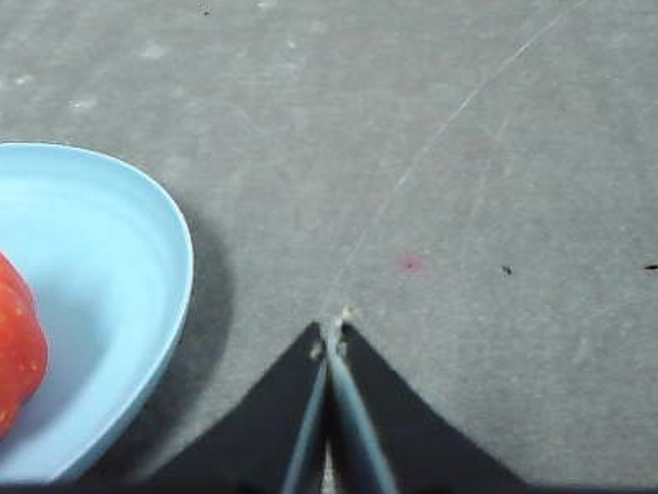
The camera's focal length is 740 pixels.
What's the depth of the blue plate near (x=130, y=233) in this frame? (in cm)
30
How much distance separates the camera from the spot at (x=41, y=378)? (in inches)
10
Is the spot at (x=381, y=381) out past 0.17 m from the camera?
no
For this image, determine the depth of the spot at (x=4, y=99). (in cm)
41
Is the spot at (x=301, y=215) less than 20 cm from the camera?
no
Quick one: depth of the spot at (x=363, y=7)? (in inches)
18
